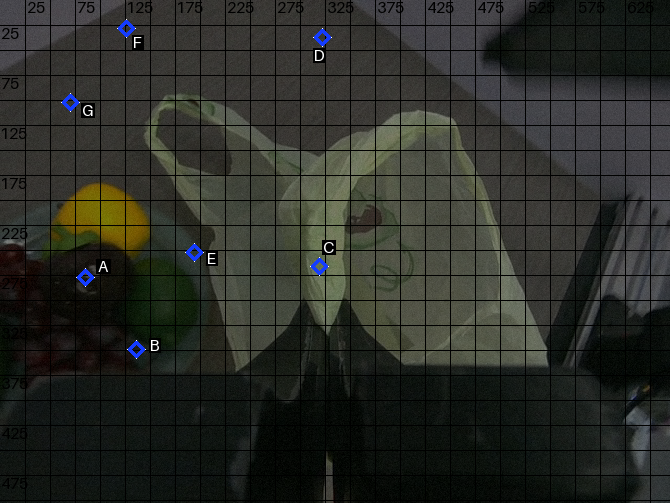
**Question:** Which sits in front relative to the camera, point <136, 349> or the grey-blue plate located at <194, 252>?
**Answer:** point <136, 349>

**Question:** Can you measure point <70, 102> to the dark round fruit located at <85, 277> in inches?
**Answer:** about 10.6 inches

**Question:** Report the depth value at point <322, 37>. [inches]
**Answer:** about 23.7 inches

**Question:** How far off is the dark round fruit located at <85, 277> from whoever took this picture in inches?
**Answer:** about 11.9 inches

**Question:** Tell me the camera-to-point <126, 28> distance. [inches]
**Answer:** about 20.2 inches

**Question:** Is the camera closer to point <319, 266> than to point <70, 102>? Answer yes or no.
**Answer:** yes

